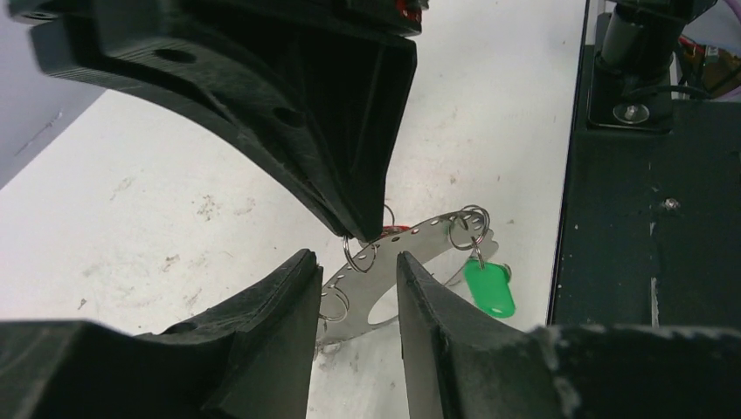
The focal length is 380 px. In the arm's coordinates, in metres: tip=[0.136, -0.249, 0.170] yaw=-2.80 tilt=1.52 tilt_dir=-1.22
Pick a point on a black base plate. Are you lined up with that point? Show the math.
Black base plate: at (647, 262)
Spot straight below the gripper: (355, 257)
Gap right in the image ≈ 0.190 m
Gap up in the image ≈ 0.066 m
Image right, in the arm's axes = (cos(yaw), sin(yaw)) = (cos(-2.80), sin(-2.80)) = (-0.942, -0.335)
Image up, in the arm's axes = (-sin(yaw), cos(yaw)) = (0.335, -0.942)
Move = gap right * image right + gap up * image up = 0.190 * (-0.942, -0.335) + 0.066 * (0.335, -0.942) = (-0.157, -0.126) m
Target = tip + move = (0.136, -0.249) + (-0.157, -0.126) = (-0.021, -0.375) m
Distance to move = sqrt((-0.157)^2 + (-0.126)^2) = 0.201 m
Lined up (within 0.02 m)? 0.201 >= 0.02, so no
